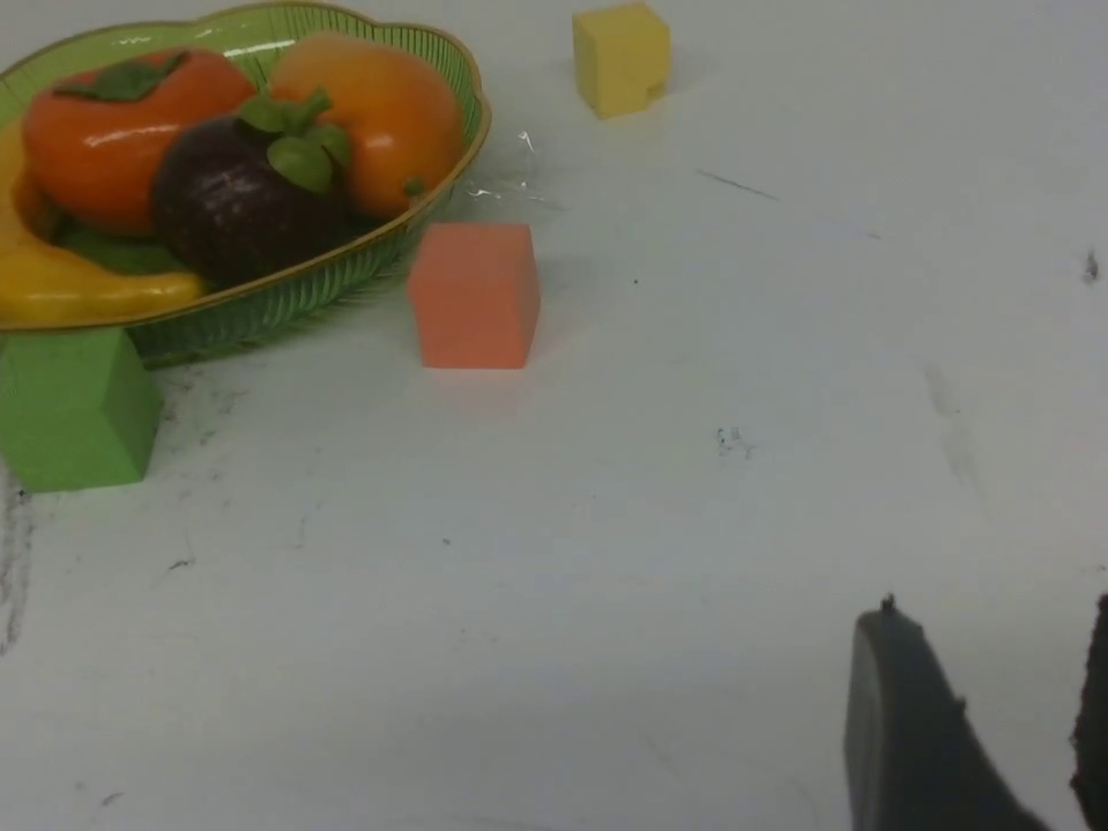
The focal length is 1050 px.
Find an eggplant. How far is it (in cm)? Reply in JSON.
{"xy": [251, 177], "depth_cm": 36.4}
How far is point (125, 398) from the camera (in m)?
0.334
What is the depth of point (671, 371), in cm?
36.8
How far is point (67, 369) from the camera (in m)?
0.325
